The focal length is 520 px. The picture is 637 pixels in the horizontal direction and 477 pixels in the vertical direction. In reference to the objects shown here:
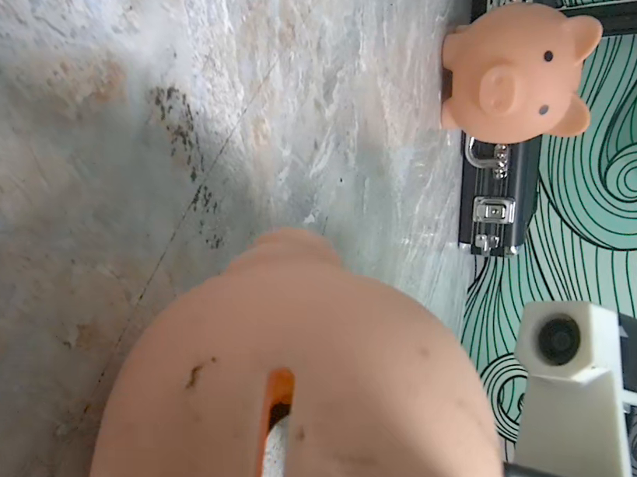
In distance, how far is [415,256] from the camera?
0.463 metres

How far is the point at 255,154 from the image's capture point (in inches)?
8.11

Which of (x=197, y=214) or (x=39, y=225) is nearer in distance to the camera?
(x=39, y=225)

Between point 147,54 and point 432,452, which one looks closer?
point 432,452

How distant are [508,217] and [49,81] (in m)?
0.554

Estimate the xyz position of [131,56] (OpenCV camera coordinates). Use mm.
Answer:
(-52, -47, 142)

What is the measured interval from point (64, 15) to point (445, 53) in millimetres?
404

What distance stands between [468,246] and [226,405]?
0.575m

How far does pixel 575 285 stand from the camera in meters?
0.770

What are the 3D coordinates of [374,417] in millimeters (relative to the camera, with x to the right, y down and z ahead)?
(8, 27, 85)

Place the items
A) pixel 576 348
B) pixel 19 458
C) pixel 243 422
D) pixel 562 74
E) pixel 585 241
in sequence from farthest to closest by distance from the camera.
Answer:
pixel 585 241
pixel 562 74
pixel 576 348
pixel 19 458
pixel 243 422

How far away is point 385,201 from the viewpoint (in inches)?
14.48

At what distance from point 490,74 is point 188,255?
34.7cm

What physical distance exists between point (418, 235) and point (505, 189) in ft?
0.606

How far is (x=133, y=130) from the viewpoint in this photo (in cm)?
14.4

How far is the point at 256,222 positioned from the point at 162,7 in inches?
3.30

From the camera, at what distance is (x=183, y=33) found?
161 millimetres

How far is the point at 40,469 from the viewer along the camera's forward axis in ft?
0.393

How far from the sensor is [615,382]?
23.3cm

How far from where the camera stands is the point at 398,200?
39.7 centimetres

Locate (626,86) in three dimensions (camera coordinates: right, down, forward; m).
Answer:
(0.412, -0.191, 0.800)

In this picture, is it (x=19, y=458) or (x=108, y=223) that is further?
(x=108, y=223)

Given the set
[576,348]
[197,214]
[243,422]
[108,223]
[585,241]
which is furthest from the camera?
[585,241]
